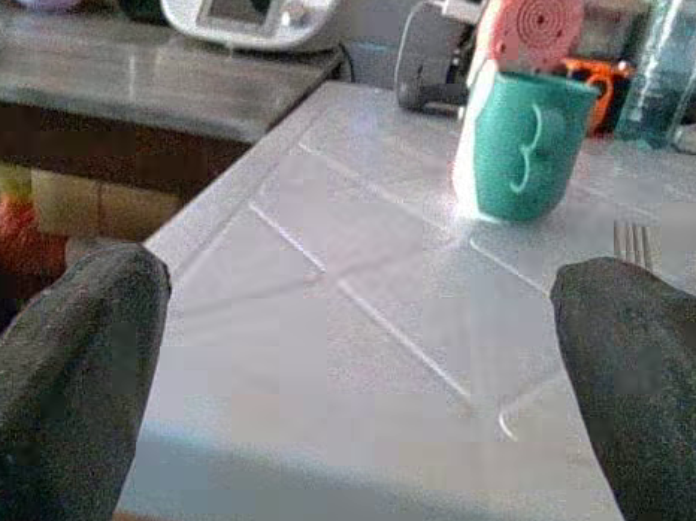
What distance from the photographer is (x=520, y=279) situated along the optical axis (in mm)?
338

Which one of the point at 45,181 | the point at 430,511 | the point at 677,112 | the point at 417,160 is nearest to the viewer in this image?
the point at 430,511

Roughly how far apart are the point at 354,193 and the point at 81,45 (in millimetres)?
568

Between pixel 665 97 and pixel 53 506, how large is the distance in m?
0.815

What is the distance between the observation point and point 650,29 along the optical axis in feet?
2.435

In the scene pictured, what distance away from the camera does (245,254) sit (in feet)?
1.022

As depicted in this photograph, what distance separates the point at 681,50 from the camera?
71.3 centimetres

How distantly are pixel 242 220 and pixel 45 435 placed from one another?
0.297 metres

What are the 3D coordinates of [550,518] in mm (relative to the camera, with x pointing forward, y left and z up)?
(185, -61, -78)

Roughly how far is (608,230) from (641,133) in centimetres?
37.6

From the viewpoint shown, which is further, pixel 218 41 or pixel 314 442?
pixel 218 41

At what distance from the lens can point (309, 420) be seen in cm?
20.6

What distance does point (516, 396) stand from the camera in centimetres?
23.9

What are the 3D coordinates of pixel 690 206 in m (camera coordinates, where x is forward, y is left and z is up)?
(0.539, -0.298, 0.047)

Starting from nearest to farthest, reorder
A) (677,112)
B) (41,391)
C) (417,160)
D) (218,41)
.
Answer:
(41,391) → (417,160) → (677,112) → (218,41)

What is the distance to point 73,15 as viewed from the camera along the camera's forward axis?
3.309ft

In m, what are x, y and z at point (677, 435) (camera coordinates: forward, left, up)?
(0.071, -0.038, -0.020)

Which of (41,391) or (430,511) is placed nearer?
(41,391)

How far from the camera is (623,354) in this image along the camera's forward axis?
8.3 cm

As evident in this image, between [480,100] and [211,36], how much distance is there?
0.618 metres

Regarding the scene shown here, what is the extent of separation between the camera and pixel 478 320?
11.42 inches

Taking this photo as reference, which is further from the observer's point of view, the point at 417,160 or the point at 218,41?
the point at 218,41

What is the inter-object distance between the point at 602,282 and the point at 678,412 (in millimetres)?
25
